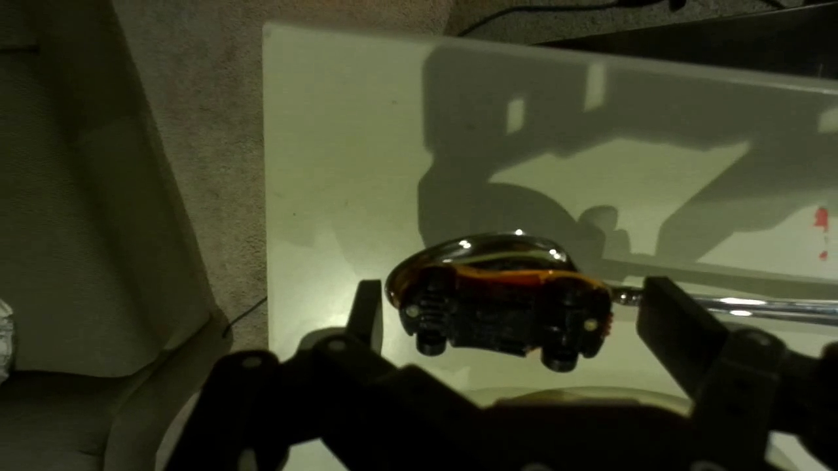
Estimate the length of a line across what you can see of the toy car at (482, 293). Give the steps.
Actual size ≈ 6.9 cm
Opposite edges: (386, 282), (612, 310)
Size in pixels = √((612 − 386)² + (310 − 282)²) = 228 px
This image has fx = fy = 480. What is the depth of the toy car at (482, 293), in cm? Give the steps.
Distance = focal length × actual size ÷ size in pixels = 480 × 6.9 ÷ 228 = 14.5 cm
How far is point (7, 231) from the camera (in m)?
1.185
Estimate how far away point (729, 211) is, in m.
0.158
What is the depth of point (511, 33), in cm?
116.0
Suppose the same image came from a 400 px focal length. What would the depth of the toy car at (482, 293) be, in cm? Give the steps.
Distance = focal length × actual size ÷ size in pixels = 400 × 6.9 ÷ 228 = 12.1 cm
